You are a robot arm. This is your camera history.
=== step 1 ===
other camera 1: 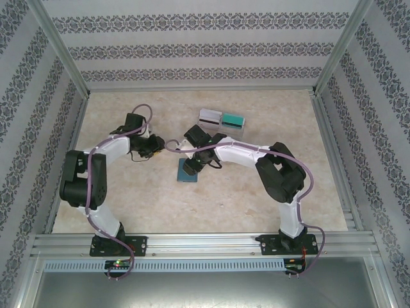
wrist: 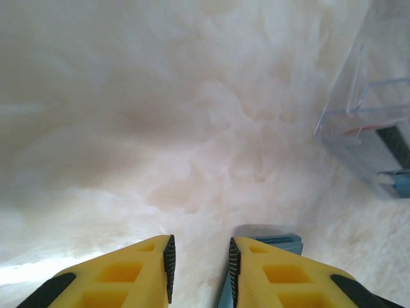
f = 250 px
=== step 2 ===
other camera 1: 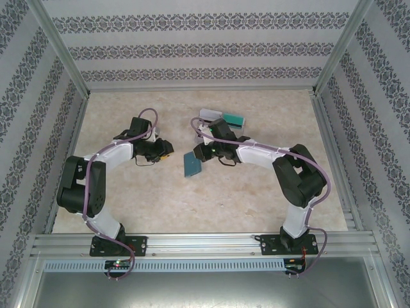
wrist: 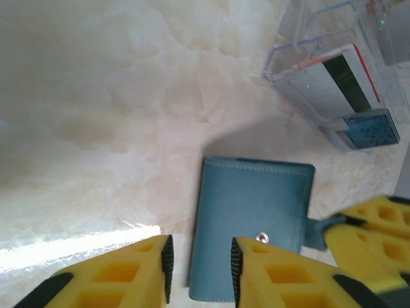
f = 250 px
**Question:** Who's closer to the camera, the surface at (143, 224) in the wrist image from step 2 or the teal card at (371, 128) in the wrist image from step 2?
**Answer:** The surface at (143, 224) in the wrist image from step 2

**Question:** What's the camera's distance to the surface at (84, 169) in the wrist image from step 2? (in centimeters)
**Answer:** About 11.9 centimeters

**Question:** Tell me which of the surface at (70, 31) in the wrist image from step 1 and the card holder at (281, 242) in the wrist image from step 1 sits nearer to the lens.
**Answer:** The surface at (70, 31) in the wrist image from step 1

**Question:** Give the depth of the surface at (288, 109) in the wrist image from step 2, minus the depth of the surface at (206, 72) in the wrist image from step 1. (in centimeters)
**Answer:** 8.7 centimeters

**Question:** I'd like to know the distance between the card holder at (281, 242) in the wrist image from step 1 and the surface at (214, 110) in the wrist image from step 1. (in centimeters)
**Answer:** About 12.4 centimeters

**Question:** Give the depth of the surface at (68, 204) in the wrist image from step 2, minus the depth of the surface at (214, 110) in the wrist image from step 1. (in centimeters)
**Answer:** -2.1 centimeters

